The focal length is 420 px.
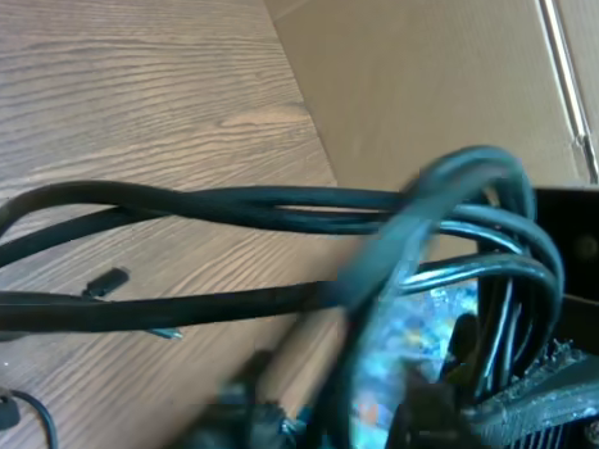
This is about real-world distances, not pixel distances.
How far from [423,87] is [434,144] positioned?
0.099 metres

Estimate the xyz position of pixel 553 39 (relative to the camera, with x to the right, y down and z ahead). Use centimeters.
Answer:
(37.5, -27.5, 57.9)

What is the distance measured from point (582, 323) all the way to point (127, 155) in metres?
0.461

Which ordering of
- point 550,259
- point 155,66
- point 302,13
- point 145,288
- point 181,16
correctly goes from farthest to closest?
point 302,13 > point 181,16 > point 155,66 > point 145,288 > point 550,259

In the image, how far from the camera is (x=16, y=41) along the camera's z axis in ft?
1.366

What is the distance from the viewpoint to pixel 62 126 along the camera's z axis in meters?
0.433

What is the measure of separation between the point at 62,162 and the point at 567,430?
45.3 cm

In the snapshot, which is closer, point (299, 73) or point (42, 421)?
point (42, 421)

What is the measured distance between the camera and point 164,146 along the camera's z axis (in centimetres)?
52.6

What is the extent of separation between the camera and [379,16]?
0.691 meters

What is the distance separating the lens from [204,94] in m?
0.601

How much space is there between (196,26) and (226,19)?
3.04 inches

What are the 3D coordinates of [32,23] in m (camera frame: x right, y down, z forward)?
(-0.261, -0.198, 0.433)

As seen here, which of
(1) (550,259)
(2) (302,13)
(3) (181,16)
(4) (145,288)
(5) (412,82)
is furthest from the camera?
(2) (302,13)

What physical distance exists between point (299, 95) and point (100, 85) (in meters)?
0.406

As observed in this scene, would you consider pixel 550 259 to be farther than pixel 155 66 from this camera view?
No

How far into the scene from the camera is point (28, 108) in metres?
0.412

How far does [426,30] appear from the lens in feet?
2.174

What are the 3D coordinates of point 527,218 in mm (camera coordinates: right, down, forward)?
(52, -1, 90)

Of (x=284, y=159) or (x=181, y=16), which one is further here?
(x=284, y=159)

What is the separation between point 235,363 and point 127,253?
193mm

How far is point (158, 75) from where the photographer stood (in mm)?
544

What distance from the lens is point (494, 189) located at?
0.081 metres
